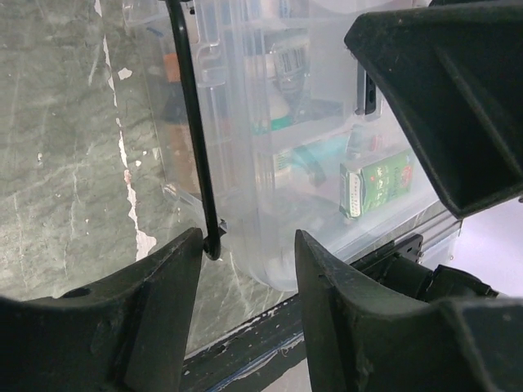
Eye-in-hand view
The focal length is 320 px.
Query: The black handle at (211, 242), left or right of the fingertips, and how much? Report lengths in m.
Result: left by 0.022
